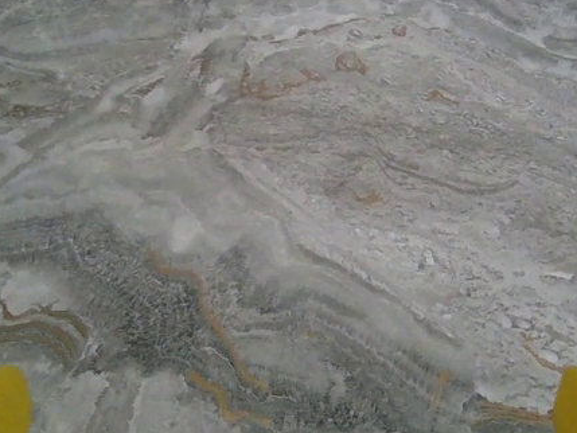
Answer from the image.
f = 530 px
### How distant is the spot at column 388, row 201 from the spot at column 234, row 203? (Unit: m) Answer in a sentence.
Measured point to point, the spot at column 234, row 203 and the spot at column 388, row 201 are 0.055 m apart.

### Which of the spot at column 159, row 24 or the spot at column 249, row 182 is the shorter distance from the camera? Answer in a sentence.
The nearer to the camera, of the spot at column 159, row 24 and the spot at column 249, row 182, is the spot at column 249, row 182.

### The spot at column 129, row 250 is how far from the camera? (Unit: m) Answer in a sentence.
From the lens, the spot at column 129, row 250 is about 0.181 m away.

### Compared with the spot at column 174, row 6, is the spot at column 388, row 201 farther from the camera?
no

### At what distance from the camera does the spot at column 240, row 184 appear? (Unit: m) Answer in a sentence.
The camera sees the spot at column 240, row 184 at a depth of 0.196 m.

